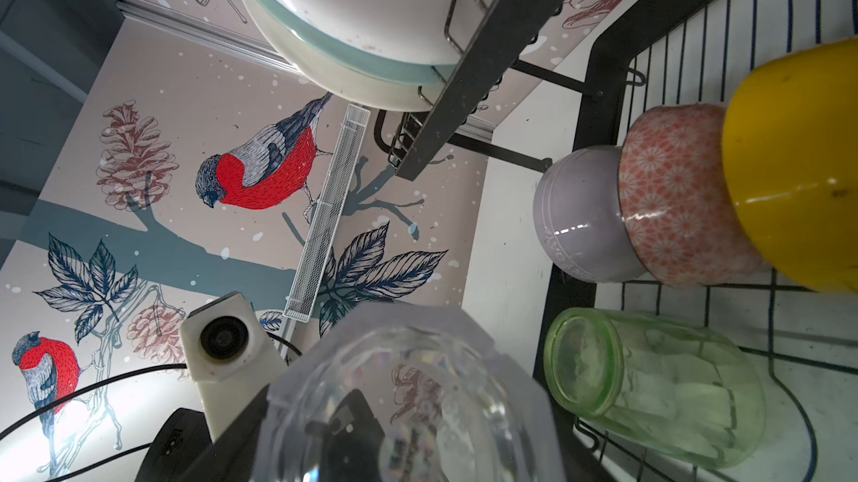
**With sorted(objs, key=lambda o: o.x), would the pink-patterned bowl at (x=691, y=243) appear after or before a detection at the image's centre column?**
after

**Would rotating the camera to the right push the pink-patterned bowl at (x=691, y=243) further from the centre of view?**
no

